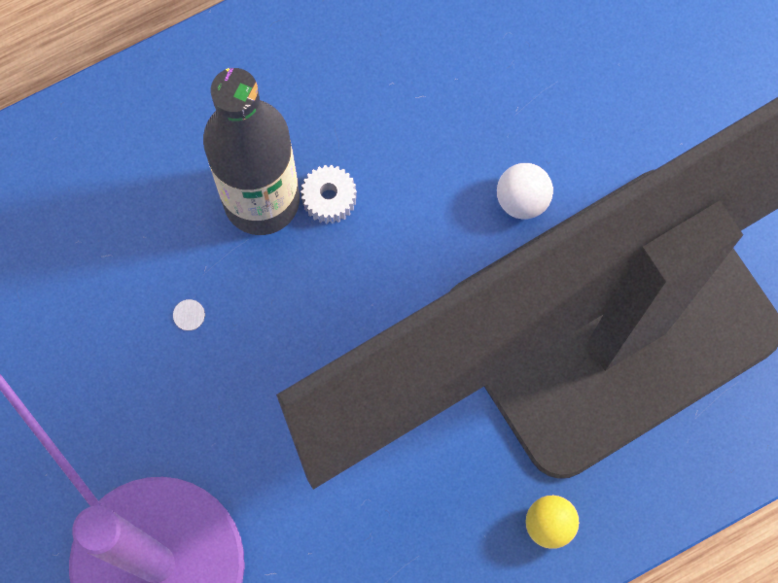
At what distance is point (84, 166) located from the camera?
1250 millimetres

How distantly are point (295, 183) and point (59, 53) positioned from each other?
0.91 m

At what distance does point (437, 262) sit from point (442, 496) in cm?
17.9

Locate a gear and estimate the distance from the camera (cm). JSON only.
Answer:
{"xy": [326, 183], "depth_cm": 122.9}

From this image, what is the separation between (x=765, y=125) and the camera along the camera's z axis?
0.83m

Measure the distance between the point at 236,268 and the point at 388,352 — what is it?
446 millimetres

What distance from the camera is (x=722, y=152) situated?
825 mm

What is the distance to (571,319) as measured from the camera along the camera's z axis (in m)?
1.06

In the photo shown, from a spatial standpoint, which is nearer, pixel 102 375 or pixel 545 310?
pixel 545 310

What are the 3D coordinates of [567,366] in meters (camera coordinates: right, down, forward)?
(0.134, 0.057, 1.202)

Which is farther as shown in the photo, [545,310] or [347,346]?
[347,346]

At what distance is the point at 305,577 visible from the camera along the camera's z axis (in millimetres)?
1174

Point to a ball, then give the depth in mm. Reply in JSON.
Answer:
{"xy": [524, 190], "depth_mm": 1202}

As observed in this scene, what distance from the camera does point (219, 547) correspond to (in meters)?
1.17

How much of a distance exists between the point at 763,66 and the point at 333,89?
0.34m

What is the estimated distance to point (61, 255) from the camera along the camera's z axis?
48.53 inches

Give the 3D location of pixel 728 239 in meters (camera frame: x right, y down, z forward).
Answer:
(0.201, -0.031, 0.946)

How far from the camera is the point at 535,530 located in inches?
45.34

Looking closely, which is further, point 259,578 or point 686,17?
point 686,17
